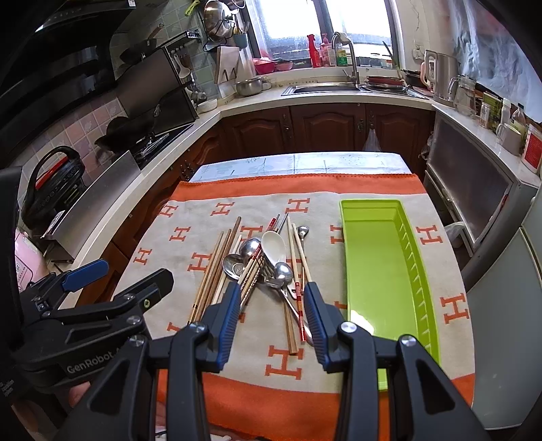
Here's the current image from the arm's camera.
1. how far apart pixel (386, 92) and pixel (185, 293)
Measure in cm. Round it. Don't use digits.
one hundred fifteen centimetres
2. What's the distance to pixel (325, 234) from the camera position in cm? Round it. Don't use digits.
thirty-five centimetres
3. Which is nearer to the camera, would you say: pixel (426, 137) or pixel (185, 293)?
pixel (185, 293)
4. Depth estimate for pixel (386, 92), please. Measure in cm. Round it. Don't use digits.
seventy-three centimetres
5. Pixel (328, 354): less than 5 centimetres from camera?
no
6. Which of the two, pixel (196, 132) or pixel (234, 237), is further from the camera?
pixel (196, 132)
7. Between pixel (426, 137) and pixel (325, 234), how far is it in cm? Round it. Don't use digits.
ninety-two centimetres
